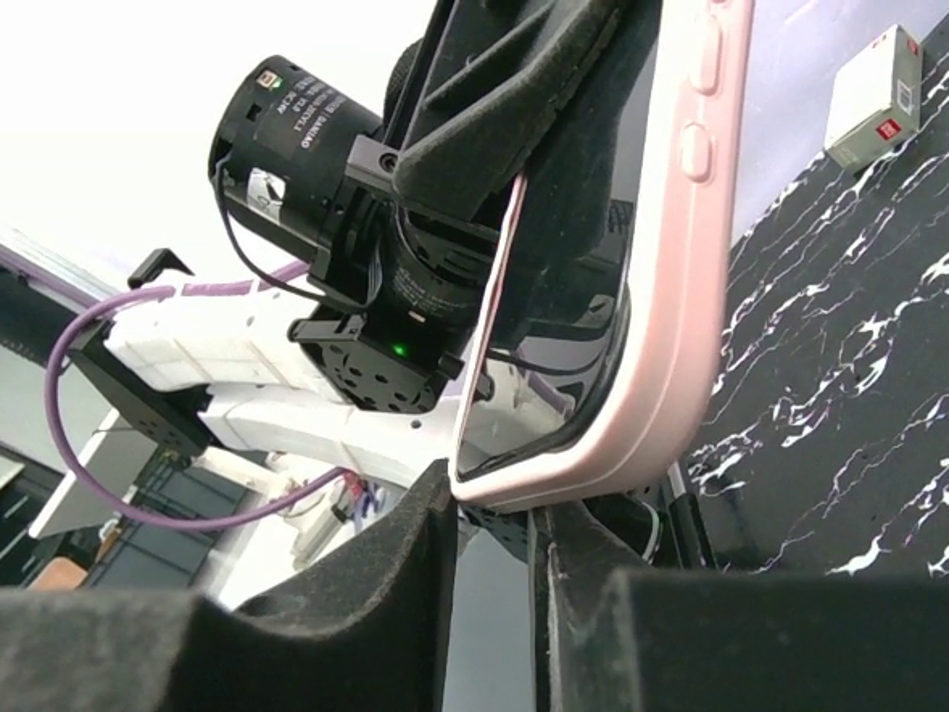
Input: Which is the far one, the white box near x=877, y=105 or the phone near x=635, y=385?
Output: The white box.
